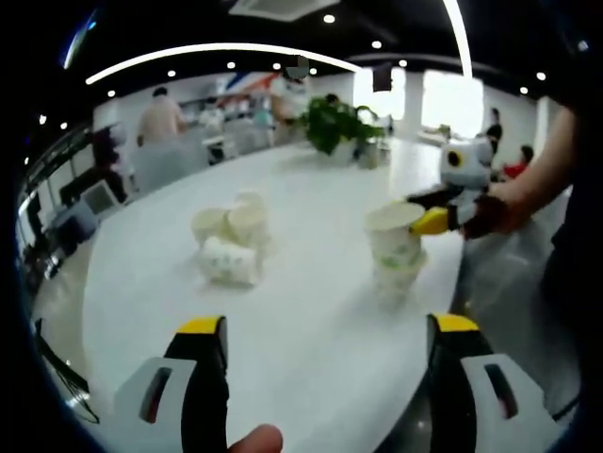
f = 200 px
I want the one farther from the camera, the spot at (397, 72) or the spot at (366, 366).

the spot at (397, 72)

Where along the depth axis is the potted plant at (332, 123), counting from the camera?

688 millimetres

At what distance from the camera does the spot at (255, 112) appear?

3587 millimetres

What's the distance from my viewpoint to the spot at (391, 294)?

246 millimetres

How far does the spot at (397, 72) sit from the spot at (293, 313)?

6161 millimetres

Depth of the spot at (357, 402) from the viewer?

156 millimetres

